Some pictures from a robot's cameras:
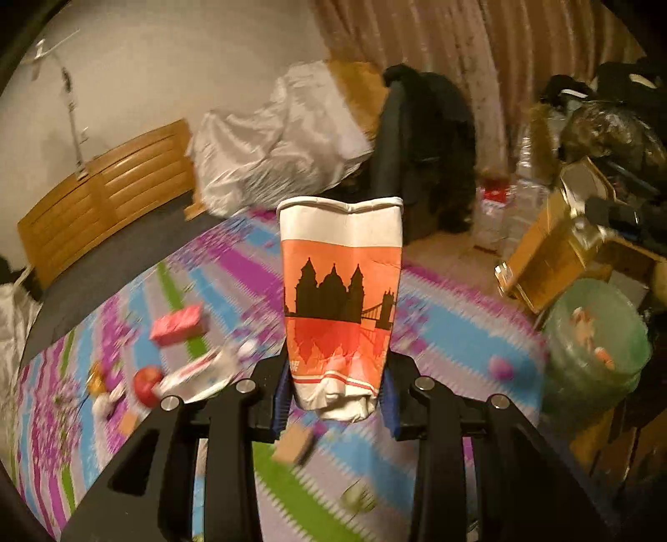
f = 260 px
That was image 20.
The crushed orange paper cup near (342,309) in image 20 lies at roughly 96 millimetres from the camera.
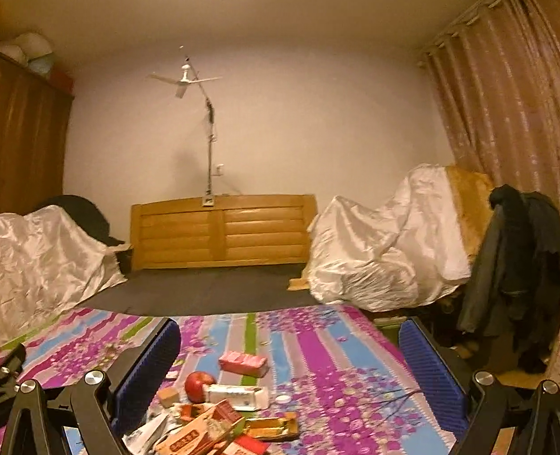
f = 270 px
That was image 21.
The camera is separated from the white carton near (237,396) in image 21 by 494 millimetres.
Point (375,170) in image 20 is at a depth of 1176 millimetres.
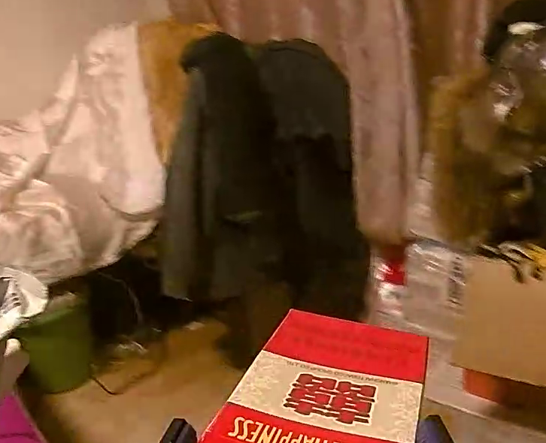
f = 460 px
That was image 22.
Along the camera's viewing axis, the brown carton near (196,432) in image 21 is 344 millimetres out.
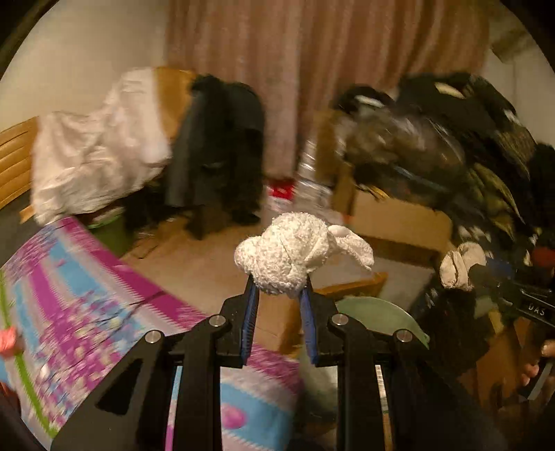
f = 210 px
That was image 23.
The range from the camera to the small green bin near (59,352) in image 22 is 1327 millimetres.
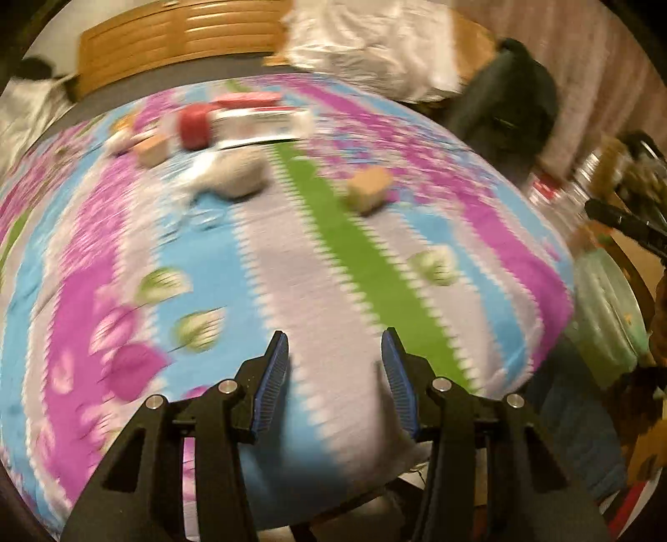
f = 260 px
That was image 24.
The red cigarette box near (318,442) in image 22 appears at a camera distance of 104 millimetres.
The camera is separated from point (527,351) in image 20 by 300 millimetres.
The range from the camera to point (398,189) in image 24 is 268 millimetres.
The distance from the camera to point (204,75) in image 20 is 1191 millimetres.
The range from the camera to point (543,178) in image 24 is 1000 millimetres.
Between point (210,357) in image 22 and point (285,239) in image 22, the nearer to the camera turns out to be point (285,239) in image 22.
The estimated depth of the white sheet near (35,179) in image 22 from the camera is 1426 millimetres.
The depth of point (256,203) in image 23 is 1484 millimetres.
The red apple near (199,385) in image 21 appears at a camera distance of 518 millimetres.
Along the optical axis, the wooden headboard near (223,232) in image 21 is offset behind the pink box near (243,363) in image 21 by 1371 millimetres.
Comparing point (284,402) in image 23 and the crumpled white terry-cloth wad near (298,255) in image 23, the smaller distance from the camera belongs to the crumpled white terry-cloth wad near (298,255) in image 23.
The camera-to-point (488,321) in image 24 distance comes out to 173 millimetres.
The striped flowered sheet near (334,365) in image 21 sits 652 millimetres from the camera.
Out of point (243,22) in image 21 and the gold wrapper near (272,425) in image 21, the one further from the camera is point (243,22) in image 21.
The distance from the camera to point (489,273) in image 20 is 1216 millimetres.
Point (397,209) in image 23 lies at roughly 602 millimetres from the camera.
